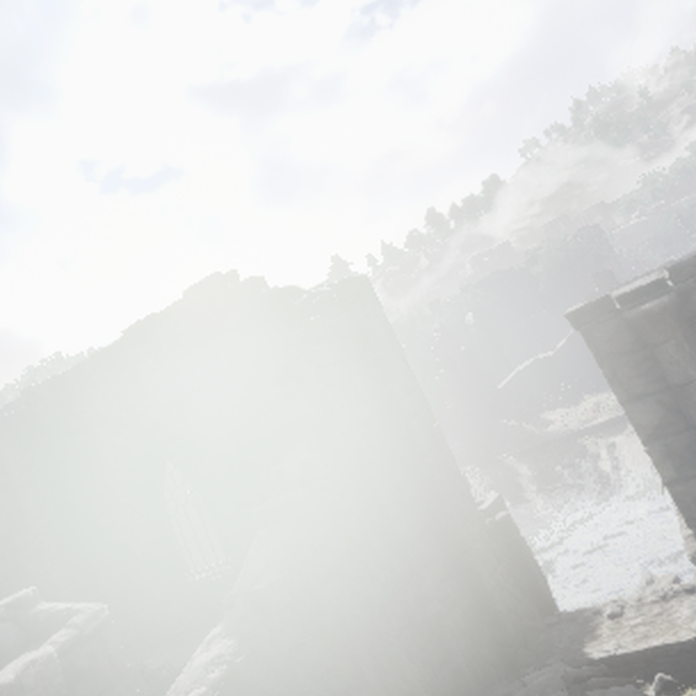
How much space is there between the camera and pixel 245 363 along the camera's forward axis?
15.6m

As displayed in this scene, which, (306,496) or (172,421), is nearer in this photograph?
(306,496)

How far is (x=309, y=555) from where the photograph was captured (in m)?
10.2

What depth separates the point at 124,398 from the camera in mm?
16962

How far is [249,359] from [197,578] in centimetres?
537

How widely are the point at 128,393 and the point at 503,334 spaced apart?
6946 centimetres

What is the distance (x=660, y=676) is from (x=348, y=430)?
550 cm

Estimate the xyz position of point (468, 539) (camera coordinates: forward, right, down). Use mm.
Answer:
(14098, 2025, 3486)

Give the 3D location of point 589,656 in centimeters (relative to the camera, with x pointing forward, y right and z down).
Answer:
(1265, 360, 483)

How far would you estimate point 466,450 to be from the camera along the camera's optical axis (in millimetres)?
47535

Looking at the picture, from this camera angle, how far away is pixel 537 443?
4323 centimetres

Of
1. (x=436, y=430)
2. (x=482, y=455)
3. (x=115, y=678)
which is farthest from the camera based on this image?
(x=482, y=455)

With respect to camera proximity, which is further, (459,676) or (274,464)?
(274,464)

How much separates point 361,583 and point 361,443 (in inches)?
101

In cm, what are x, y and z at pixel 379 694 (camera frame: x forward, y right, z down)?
(1008, 31, 457)

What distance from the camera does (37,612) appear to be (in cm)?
643

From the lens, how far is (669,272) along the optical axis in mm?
11340

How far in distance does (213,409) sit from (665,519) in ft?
70.2

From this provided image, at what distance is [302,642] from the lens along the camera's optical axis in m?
9.22

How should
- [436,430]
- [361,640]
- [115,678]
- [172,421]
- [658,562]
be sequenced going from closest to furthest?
[115,678] < [361,640] < [436,430] < [172,421] < [658,562]

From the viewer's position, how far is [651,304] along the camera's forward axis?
11.1 meters

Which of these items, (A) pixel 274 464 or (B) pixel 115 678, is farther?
(A) pixel 274 464

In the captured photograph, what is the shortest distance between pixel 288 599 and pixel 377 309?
7011 millimetres
